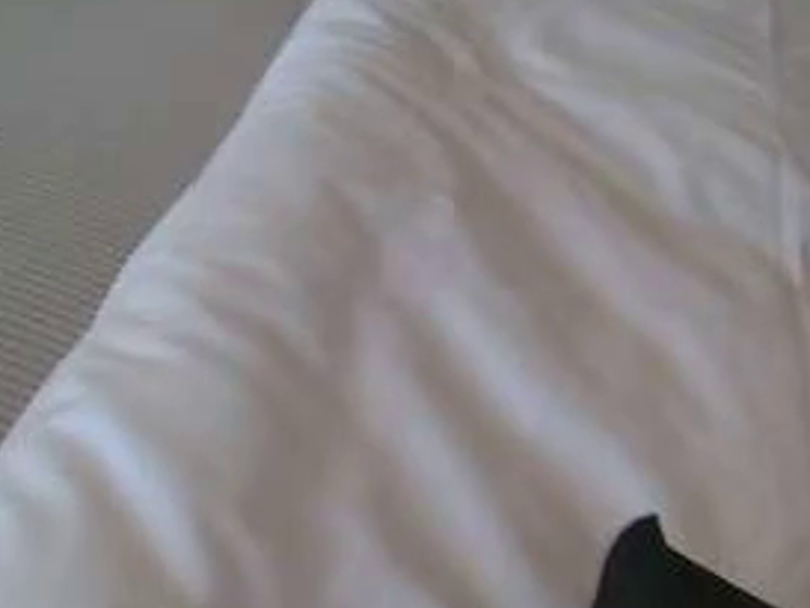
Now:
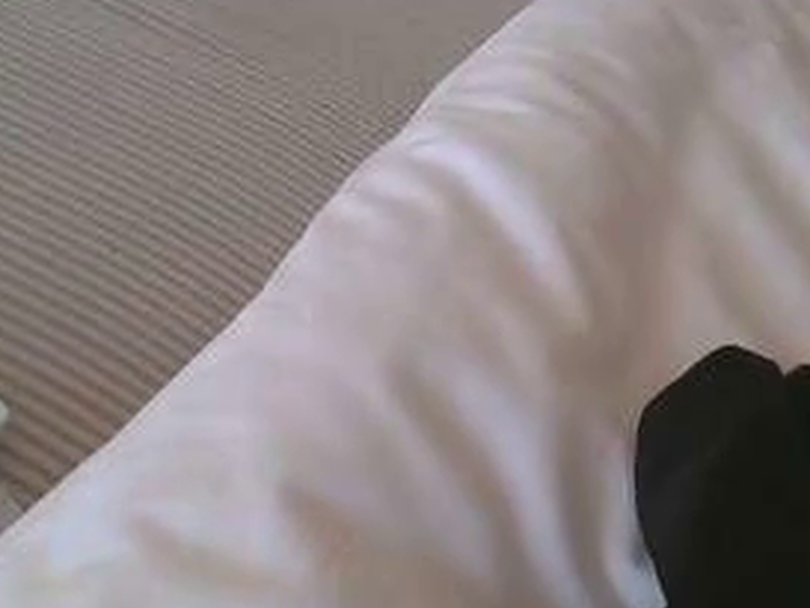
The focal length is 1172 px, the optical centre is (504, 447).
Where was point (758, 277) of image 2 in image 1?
[427, 502]
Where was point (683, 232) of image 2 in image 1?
[346, 467]
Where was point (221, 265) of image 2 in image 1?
out of view
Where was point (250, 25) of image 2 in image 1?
out of view
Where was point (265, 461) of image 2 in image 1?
out of view
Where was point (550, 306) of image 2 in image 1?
out of view
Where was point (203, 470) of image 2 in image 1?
out of view
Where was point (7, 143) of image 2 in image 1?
out of view
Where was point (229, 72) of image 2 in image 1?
out of view
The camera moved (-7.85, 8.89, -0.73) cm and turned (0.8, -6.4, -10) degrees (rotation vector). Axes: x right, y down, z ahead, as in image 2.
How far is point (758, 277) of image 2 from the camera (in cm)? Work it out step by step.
In image 1: (427, 502)
Lens distortion: small
Without the rotation = (427, 502) rotated by (-0.8, 6.4, 10) degrees = (548, 515)
Disparity in y = 515 - 277 = 238 px
Pixels from centre = 515 - 447 = 68 px
Depth = (focal length * move down - pixels from centre * move ahead) / disparity = (1172 * 8.89 - 68 * (-0.73)) / 238 = (10419.08 - (-49.64)) / 238 = 10468.72 / 238 = 44.0 cm
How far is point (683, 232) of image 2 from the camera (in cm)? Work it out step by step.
In image 1: (346, 467)
Lens distortion: small
Without the rotation = (346, 467) rotated by (-0.8, 6.4, 10) degrees = (475, 467)
Disparity in y = 467 - 232 = 235 px
Pixels from centre = 467 - 447 = 20 px
Depth = (focal length * move down - pixels from centre * move ahead) / disparity = (1172 * 8.89 - 20 * (-0.73)) / 235 = (10419.08 - (-14.6)) / 235 = 10433.68 / 235 = 44.4 cm
